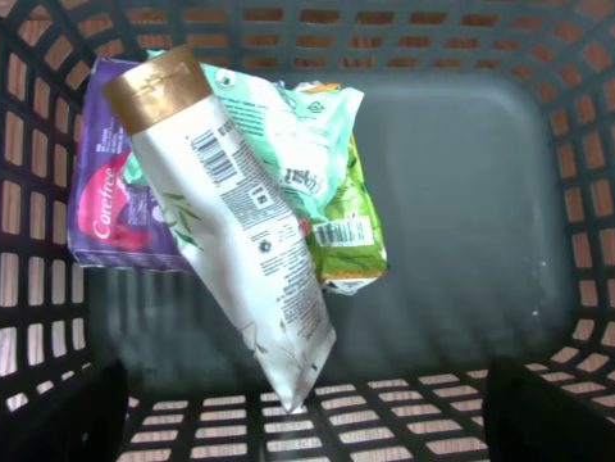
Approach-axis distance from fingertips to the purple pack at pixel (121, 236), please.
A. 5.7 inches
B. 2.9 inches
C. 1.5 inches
A.

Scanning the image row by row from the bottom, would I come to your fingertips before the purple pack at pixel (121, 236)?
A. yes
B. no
A.

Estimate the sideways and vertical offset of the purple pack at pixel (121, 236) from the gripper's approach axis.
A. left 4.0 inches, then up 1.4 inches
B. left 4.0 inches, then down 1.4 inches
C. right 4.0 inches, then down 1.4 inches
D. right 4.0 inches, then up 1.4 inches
B.

